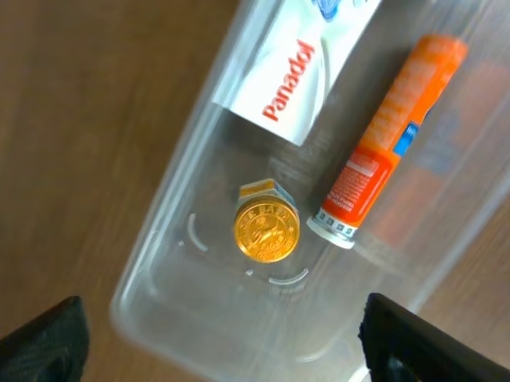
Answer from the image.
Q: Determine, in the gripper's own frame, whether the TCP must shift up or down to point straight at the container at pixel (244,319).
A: Down
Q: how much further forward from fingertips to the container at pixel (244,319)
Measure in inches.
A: ~5.4 in
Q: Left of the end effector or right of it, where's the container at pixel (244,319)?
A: Right
